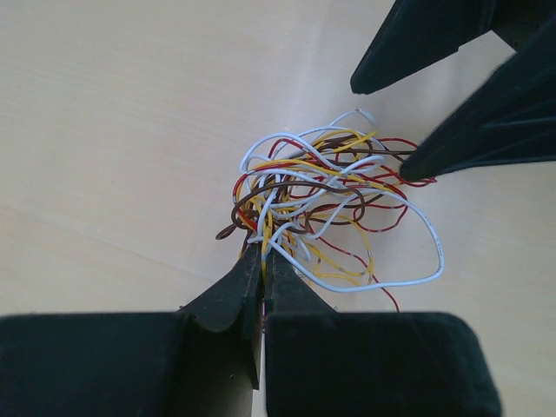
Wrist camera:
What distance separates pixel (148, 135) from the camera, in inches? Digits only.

11

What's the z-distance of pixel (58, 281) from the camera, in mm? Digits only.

276

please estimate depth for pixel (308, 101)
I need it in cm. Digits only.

28

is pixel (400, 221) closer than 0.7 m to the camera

Yes

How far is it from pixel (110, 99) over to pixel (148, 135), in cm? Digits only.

5

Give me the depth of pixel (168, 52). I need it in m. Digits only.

0.29

